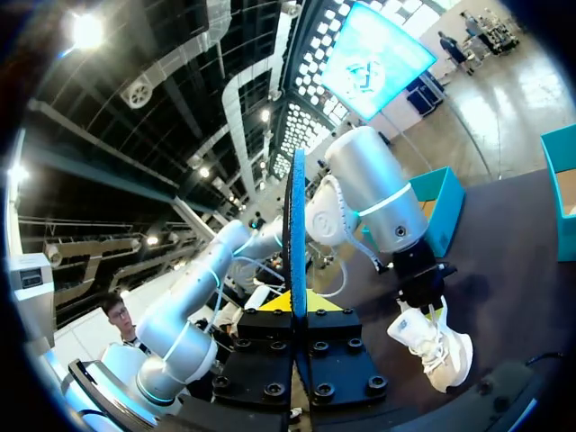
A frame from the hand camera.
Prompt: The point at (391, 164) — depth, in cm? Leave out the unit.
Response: 24

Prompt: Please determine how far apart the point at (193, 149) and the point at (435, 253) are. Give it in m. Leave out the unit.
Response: 6.68

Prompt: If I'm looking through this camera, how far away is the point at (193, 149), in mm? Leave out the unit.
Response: 5240

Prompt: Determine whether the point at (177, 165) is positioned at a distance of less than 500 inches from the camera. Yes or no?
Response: yes

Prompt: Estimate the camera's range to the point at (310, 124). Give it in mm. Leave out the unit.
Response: 6953

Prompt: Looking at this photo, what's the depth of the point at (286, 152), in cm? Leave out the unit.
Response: 757

